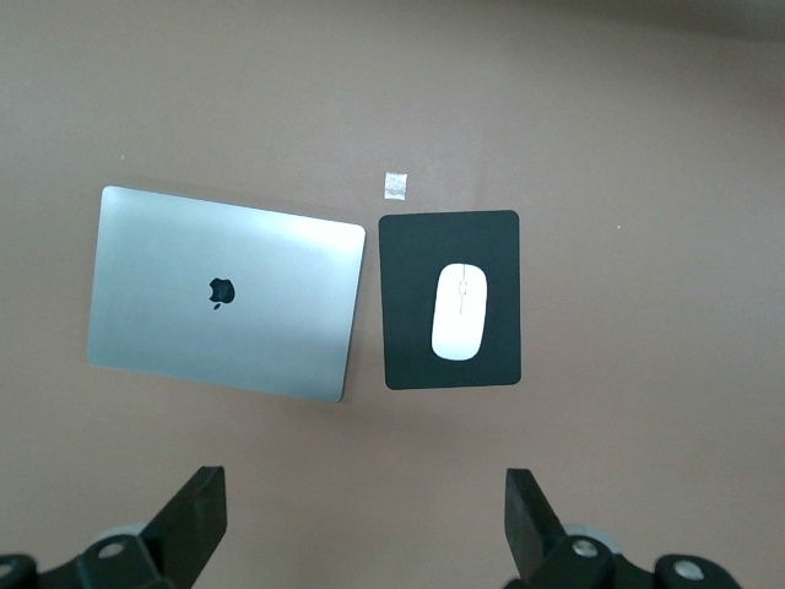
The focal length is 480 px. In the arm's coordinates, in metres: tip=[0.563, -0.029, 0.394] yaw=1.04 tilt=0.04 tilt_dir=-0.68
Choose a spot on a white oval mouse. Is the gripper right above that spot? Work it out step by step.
White oval mouse: at (461, 291)
Going straight down, the gripper lands at: (390, 308)
Error right in the picture ≈ 0.084 m
Error up in the picture ≈ 0.019 m
Picture right, in the arm's axes = (cos(yaw), sin(yaw)) = (cos(1.04), sin(1.04)) = (0.506, 0.862)
Picture up, in the arm's axes = (-sin(yaw), cos(yaw)) = (-0.862, 0.506)
Move = error right × picture right + error up × picture up = 0.084 × (0.506, 0.862) + 0.019 × (-0.862, 0.506) = (0.026, 0.082) m
Target = tip + move = (0.563, -0.029) + (0.026, 0.082) = (0.589, 0.053) m
Distance to move = √(0.026² + 0.082²) = 0.086 m
Lined up (within 0.02 m)? 0.086 ≥ 0.02, so no
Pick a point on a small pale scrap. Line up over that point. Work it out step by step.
Small pale scrap: at (394, 180)
Going straight down, the gripper lands at: (390, 308)
Error right in the picture ≈ 0.008 m
Error up in the picture ≈ 0.148 m
Picture right, in the arm's axes = (cos(yaw), sin(yaw)) = (cos(1.04), sin(1.04)) = (0.506, 0.862)
Picture up, in the arm's axes = (-sin(yaw), cos(yaw)) = (-0.862, 0.506)
Move = error right × picture right + error up × picture up = 0.008 × (0.506, 0.862) + 0.148 × (-0.862, 0.506) = (-0.124, 0.082) m
Target = tip + move = (0.563, -0.029) + (-0.124, 0.082) = (0.439, 0.053) m
Distance to move = √((-0.124)² + 0.082²) = 0.149 m
Already lined up (within 0.02 m)? 0.149 ≥ 0.02, so no
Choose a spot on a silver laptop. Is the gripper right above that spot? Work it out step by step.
Silver laptop: at (229, 295)
Going straight down, the gripper lands at: (390, 308)
Error right in the picture ≈ -0.184 m
Error up in the picture ≈ 0.022 m
Picture right, in the arm's axes = (cos(yaw), sin(yaw)) = (cos(1.04), sin(1.04)) = (0.506, 0.862)
Picture up, in the arm's axes = (-sin(yaw), cos(yaw)) = (-0.862, 0.506)
Move = error right × picture right + error up × picture up = -0.184 × (0.506, 0.862) + 0.022 × (-0.862, 0.506) = (-0.112, -0.147) m
Target = tip + move = (0.563, -0.029) + (-0.112, -0.147) = (0.451, -0.176) m
Distance to move = √((-0.112)² + (-0.147)²) = 0.185 m
Lined up (within 0.02 m)? 0.185 ≥ 0.02, so no
